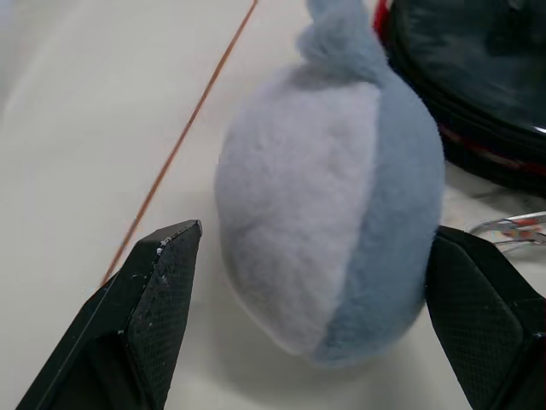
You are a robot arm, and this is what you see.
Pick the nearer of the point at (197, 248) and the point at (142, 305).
the point at (142, 305)

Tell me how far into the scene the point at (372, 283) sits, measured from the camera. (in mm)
approx. 69 millimetres

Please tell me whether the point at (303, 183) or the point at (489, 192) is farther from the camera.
the point at (489, 192)

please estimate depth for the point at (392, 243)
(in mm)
approx. 69 millimetres

